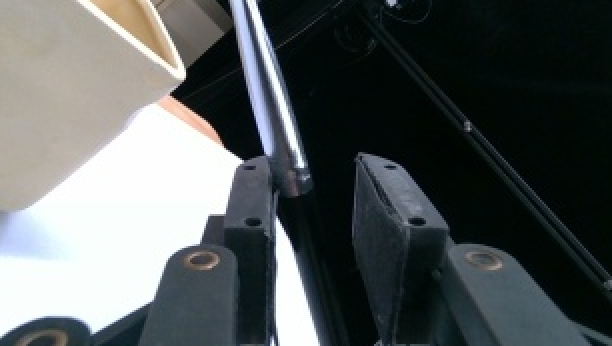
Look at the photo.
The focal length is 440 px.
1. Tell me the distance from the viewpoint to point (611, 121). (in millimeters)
roughly 1134 mm
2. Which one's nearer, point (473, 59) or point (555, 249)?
point (555, 249)
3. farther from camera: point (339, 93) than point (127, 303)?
yes
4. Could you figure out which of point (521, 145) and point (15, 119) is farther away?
point (521, 145)
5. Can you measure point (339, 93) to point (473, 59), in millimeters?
roughly 432 mm
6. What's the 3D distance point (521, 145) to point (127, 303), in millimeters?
roughly 1191 mm
